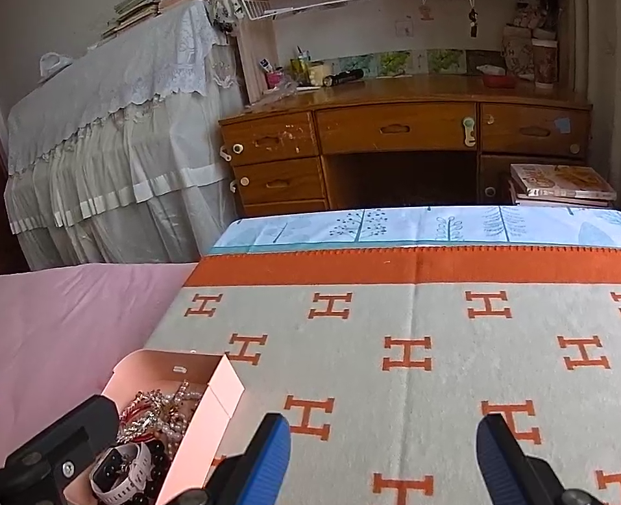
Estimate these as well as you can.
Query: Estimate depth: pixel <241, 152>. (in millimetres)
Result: It's 1351 mm away.
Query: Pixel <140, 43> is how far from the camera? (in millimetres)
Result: Close to 1361 mm.
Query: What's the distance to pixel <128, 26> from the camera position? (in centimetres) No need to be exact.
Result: Roughly 141 cm from the viewpoint.
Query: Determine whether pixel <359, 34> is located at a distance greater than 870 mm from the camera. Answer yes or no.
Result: Yes.
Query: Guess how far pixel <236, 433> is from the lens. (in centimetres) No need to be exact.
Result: Around 33 cm.
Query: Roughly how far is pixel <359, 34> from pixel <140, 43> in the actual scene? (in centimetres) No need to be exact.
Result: Roughly 90 cm.
